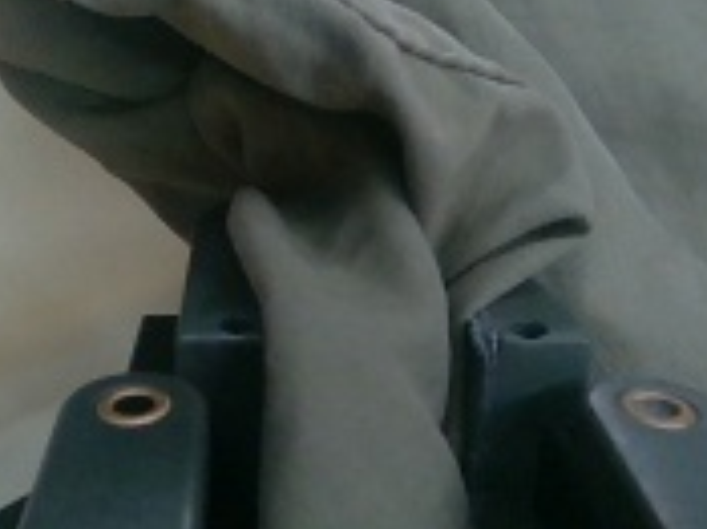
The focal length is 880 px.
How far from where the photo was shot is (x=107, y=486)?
0.063m

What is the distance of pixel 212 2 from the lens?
0.081 meters

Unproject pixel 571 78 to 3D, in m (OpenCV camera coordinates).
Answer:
(0.036, -0.031, 0.149)

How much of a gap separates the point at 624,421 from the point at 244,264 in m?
0.037

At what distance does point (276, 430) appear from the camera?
0.074 metres

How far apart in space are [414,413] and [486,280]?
0.065ft

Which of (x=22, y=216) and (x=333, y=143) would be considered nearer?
(x=333, y=143)

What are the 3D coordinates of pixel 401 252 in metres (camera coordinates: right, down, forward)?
(0.004, -0.001, 0.084)

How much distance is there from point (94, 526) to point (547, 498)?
0.137 feet

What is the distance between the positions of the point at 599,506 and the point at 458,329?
2.2 cm

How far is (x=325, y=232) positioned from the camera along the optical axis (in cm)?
8.9

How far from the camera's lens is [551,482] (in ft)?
0.266

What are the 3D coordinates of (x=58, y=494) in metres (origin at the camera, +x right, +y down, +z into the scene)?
(-0.022, 0.017, 0.062)

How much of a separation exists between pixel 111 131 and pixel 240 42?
23 mm

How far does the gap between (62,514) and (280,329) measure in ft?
0.084

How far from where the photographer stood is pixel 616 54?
0.515ft

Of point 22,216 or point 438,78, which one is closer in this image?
point 438,78

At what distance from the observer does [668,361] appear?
10.8 cm

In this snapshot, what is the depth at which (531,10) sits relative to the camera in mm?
146

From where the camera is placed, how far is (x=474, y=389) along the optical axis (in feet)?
0.273

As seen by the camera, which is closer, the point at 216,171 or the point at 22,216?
the point at 216,171
